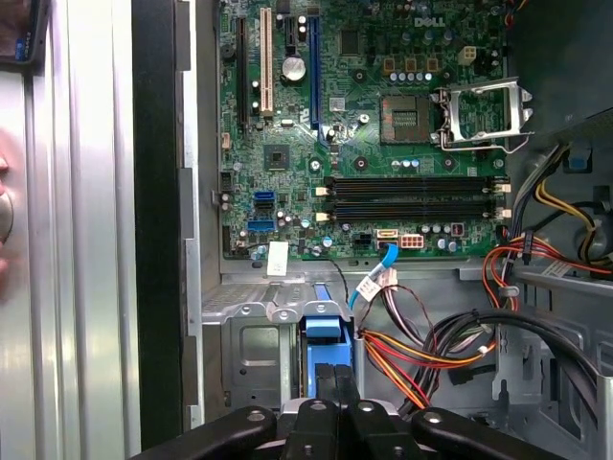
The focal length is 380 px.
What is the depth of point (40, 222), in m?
0.338
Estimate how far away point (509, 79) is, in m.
0.302
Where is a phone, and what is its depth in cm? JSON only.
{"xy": [24, 18], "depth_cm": 32.4}
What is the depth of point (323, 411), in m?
0.108
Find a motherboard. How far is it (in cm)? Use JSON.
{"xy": [339, 168], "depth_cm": 32.3}
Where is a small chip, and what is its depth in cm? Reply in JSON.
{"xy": [350, 37], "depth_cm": 32.2}
